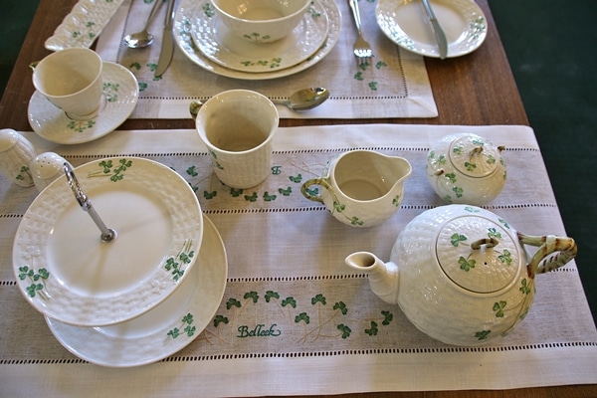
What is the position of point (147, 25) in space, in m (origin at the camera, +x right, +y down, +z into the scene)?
(-0.32, -0.37, 0.93)

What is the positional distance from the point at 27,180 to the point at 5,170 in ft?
0.11

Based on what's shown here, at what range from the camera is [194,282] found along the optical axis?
647 mm

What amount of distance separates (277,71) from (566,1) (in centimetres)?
153

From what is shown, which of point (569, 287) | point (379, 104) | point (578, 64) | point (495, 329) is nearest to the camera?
point (495, 329)

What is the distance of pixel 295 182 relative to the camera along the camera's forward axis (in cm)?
76

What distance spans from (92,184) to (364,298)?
0.43 m

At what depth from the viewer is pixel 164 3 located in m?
0.97

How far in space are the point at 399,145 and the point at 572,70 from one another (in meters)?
1.18

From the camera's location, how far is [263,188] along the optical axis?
29.8 inches

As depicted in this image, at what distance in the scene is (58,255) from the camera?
0.56m

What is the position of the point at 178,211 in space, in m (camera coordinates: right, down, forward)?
(-0.16, 0.02, 0.59)

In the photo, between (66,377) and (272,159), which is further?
(272,159)

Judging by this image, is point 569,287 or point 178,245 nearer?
point 178,245

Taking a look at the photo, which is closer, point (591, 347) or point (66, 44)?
point (591, 347)

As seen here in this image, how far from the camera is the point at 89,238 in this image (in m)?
0.57

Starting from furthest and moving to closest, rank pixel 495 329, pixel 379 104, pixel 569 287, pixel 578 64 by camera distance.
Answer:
pixel 578 64 > pixel 379 104 > pixel 569 287 > pixel 495 329

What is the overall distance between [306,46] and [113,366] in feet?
2.19

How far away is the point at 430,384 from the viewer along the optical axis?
590mm

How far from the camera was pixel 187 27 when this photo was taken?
91cm

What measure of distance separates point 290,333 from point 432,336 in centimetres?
20

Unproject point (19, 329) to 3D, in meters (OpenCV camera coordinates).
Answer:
(-0.40, 0.19, 0.62)

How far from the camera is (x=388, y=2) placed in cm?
96
